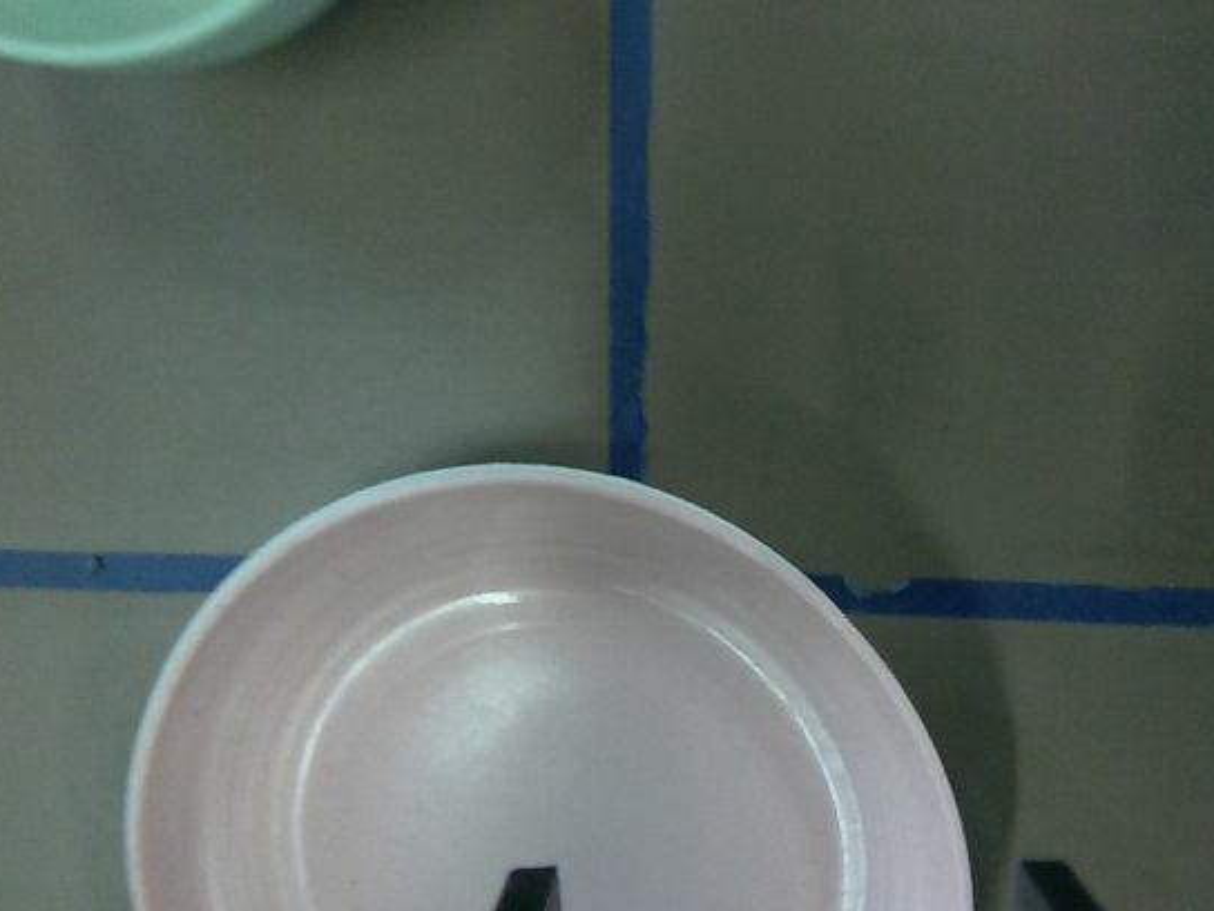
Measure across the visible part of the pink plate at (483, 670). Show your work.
Real size ≈ 19.1 cm
Edges: (132, 769), (940, 769)
Size in the image = 940 − 132 = 808 px
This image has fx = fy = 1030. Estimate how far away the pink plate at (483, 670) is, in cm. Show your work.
Depth = focal length × real size / size in the image = 1030 × 19.1 / 808 = 24.3 cm
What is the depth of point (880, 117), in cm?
24.4
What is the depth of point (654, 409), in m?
0.258
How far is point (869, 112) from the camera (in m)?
0.244
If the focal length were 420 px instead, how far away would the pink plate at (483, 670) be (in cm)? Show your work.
Depth = focal length × real size / size in the image = 420 × 19.1 / 808 = 9.9 cm
